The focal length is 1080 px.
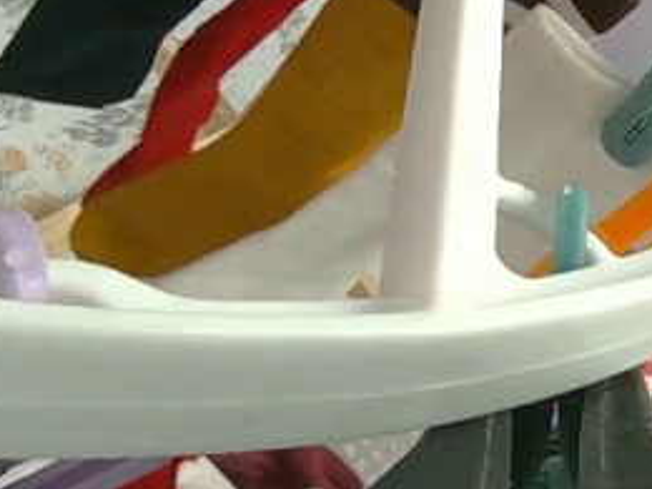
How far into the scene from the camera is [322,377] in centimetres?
10.4

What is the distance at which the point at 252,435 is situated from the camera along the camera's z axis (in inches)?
4.13

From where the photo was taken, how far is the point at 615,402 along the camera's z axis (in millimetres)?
114

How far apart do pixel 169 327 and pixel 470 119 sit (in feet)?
0.16

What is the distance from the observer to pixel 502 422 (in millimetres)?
112

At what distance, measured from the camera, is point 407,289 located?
0.12 m

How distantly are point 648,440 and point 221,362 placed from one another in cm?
4.1

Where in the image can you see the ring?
(129, 339)

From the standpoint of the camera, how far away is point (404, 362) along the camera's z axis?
4.24 inches

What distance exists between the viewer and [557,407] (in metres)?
0.12

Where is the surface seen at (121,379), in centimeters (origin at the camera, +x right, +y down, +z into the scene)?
(-1.7, 1.1, 9.8)

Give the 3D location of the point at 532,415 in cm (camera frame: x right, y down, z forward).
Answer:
(2.3, 1.9, 11.9)

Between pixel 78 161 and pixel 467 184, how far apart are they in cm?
58.7

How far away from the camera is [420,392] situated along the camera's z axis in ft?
0.36
